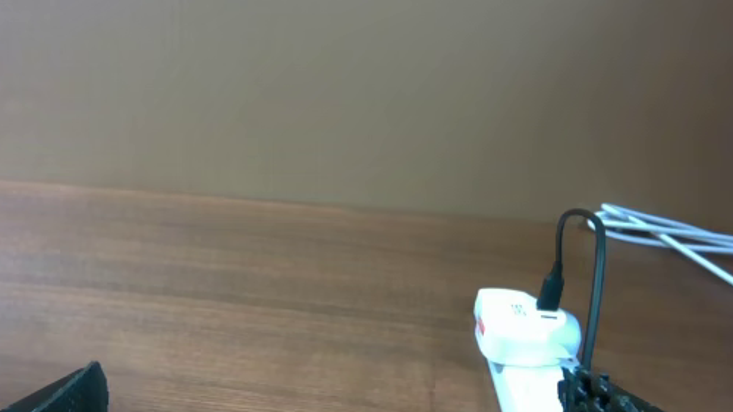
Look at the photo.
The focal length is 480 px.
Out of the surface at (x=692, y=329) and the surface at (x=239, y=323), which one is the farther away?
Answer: the surface at (x=692, y=329)
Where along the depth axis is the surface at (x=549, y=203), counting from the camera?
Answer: 652 mm
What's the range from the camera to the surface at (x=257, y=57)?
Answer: 573 mm
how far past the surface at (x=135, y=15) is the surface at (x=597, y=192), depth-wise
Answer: 95 mm
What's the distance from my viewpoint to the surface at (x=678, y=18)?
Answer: 563 mm
